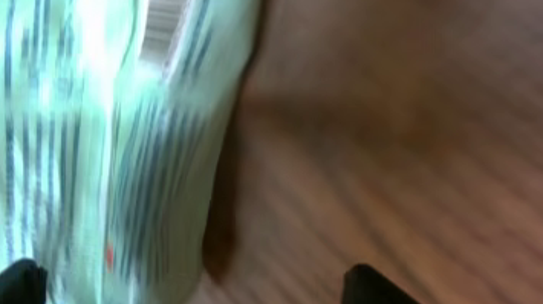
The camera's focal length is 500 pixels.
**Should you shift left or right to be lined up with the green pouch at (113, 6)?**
left

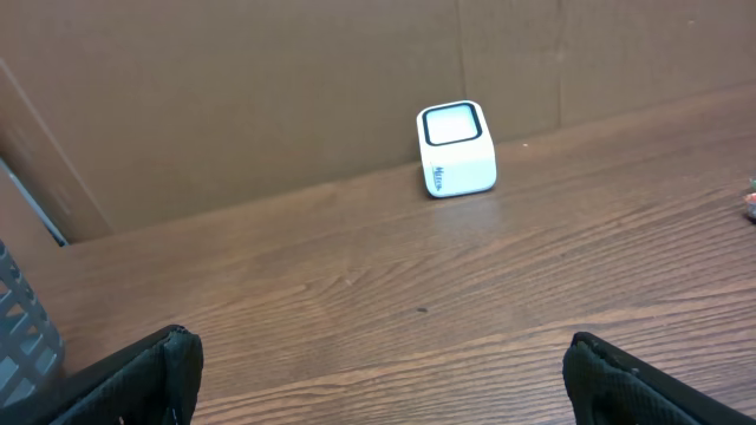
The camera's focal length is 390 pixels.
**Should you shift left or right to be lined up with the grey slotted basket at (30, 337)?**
left

